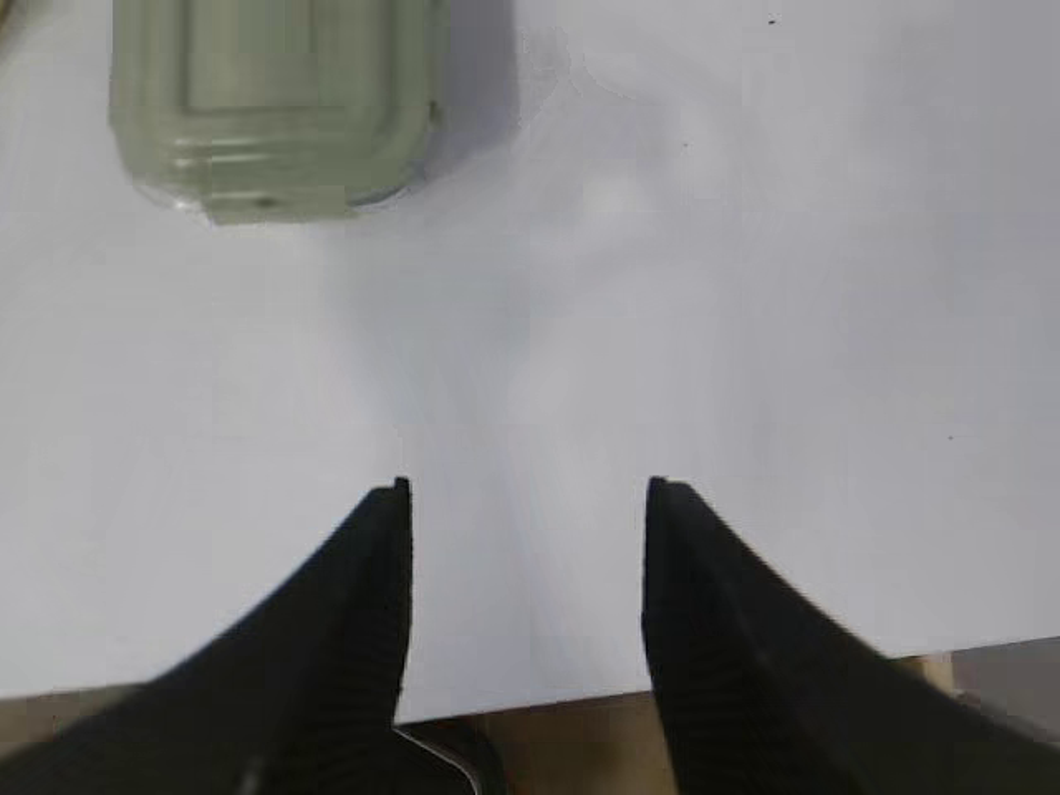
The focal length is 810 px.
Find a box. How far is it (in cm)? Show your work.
Position in the image: (275, 98)
Edge pixels: (110, 111), (439, 111)
Span in the image = 439 − 110 = 329 px
Actual span ≈ 10.4 cm
Depth = focal length × actual span / span in the image = 810 × 10.4 / 329 = 25.6 cm
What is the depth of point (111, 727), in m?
0.064
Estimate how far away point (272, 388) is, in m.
0.306
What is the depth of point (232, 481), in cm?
30.0
